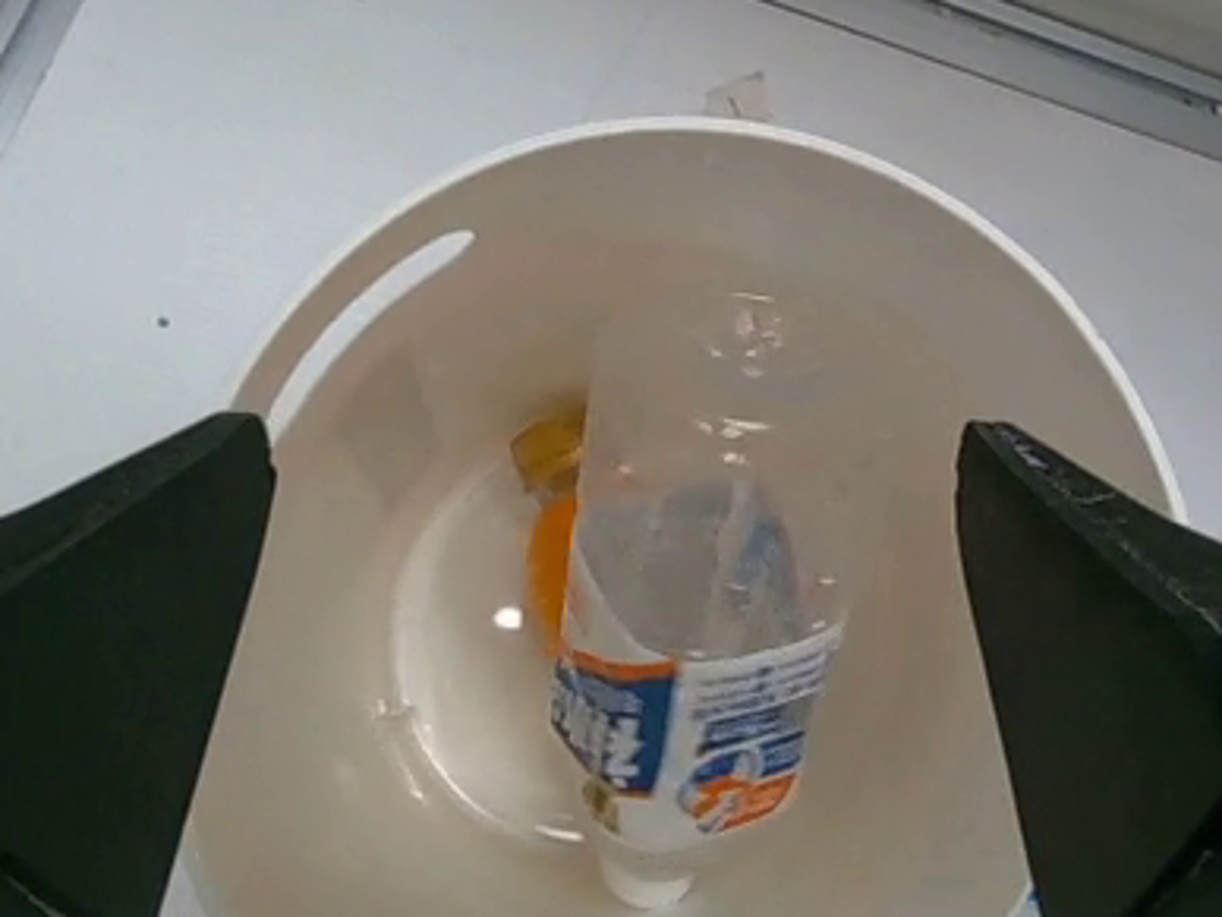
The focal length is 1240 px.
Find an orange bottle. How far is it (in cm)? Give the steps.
Position in the image: (552, 445)
Edges: (528, 617), (551, 413)
Size in the image = √((551 − 528)² + (617 − 413)²) = 205 px
Real size ≈ 6.3 cm
Depth = focal length × real size ÷ size in the image = 1240 × 6.3 ÷ 205 = 38.1 cm
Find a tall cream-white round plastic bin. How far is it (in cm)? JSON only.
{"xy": [398, 865], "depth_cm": 28.2}
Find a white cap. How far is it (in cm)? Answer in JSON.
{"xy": [650, 893], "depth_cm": 31.5}
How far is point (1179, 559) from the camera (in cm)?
9.7
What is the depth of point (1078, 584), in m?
0.105
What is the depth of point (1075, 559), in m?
0.106
